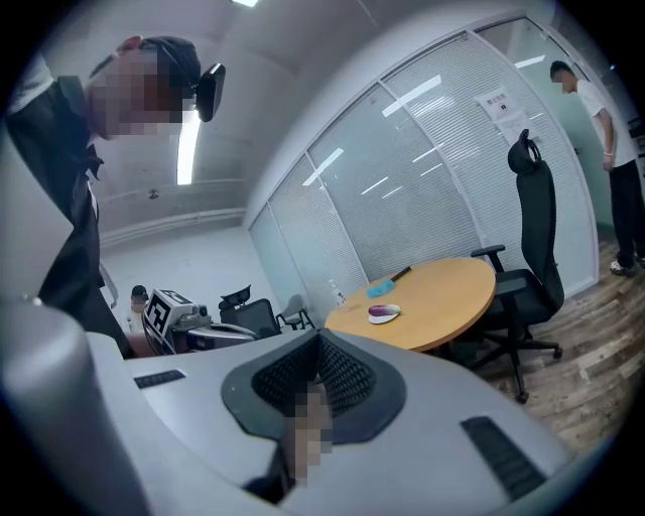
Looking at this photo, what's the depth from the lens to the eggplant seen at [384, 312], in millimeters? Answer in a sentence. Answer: The distance between the lens and the eggplant seen at [384, 312] is 647 millimeters.
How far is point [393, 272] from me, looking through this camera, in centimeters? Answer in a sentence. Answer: The camera sees point [393, 272] at a depth of 136.1 centimeters.
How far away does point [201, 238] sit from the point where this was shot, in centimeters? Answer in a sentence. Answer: Relative to the camera, point [201, 238] sits at a depth of 254.3 centimeters.
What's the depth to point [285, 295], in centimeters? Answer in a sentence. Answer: The distance from the camera to point [285, 295] is 267.6 centimeters.
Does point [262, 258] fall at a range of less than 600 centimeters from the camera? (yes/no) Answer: Yes
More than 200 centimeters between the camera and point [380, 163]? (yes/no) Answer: No
